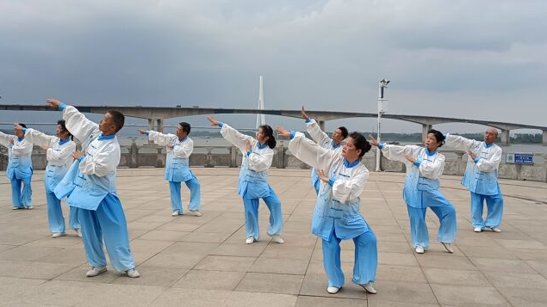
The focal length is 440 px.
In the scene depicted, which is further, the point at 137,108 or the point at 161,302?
the point at 137,108

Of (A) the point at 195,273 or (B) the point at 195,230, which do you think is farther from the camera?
(B) the point at 195,230

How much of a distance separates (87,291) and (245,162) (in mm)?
3217

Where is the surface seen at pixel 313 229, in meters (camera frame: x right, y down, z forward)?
(0.44, 0.83, 4.83)

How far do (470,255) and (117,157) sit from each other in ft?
17.0

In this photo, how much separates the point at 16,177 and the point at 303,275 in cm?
751

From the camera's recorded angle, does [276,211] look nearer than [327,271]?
No

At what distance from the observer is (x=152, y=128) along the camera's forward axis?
148ft

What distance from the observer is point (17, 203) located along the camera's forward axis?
32.3 feet

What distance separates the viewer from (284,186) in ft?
50.9

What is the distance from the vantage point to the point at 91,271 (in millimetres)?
5202

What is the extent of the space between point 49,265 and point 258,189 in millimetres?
3129

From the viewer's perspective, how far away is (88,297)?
452 cm

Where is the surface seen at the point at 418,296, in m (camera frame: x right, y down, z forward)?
(1.55, 1.53, 4.71)

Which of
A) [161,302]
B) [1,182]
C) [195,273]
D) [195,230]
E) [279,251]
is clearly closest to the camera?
[161,302]

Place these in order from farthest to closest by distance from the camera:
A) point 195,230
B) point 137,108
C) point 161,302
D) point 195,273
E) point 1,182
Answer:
point 137,108, point 1,182, point 195,230, point 195,273, point 161,302

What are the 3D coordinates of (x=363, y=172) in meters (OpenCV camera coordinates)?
(0.97, 0.20, 4.73)

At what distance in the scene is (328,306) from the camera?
4.40m

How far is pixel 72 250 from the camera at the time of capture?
6.40m

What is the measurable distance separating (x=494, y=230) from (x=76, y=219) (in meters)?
7.60

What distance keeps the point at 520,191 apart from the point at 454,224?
33.0 ft

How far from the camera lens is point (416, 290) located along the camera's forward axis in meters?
4.91

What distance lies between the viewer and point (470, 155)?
8347 millimetres
